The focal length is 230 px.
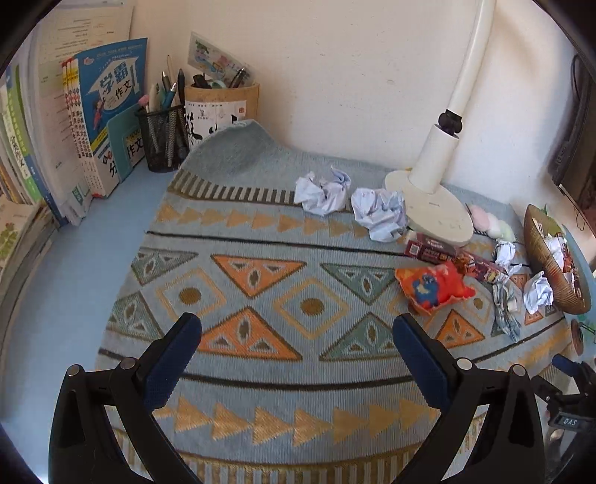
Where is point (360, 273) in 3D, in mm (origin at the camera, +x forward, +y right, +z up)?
(207, 60, -23)

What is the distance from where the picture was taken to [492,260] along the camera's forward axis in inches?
9.84

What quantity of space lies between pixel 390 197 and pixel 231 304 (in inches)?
6.93

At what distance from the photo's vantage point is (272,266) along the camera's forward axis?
0.201 m

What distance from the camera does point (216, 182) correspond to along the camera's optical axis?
0.266m

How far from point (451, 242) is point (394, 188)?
107 millimetres

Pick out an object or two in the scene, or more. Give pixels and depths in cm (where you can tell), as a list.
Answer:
- white desk lamp (440,201): 29.0 cm
- patterned blue mat (260,238): 22.0 cm
- orange-red snack bag (434,285): 18.0 cm
- mesh pen cup (163,137)
- ribbed brown bowl (539,253)
- round pen holder (223,108): 21.2 cm

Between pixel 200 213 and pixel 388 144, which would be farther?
pixel 388 144

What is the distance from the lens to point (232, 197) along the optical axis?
255mm

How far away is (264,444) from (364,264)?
0.584 ft

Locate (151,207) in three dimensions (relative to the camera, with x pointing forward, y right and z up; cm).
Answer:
(23.3, -17.3, 4.9)

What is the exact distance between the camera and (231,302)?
17.3 cm

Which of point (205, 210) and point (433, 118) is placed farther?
point (433, 118)

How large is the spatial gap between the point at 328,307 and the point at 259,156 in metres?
0.222

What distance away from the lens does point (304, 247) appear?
8.66 inches

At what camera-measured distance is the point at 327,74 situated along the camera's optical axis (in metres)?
0.249

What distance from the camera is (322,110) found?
292mm

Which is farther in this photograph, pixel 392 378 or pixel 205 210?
pixel 205 210
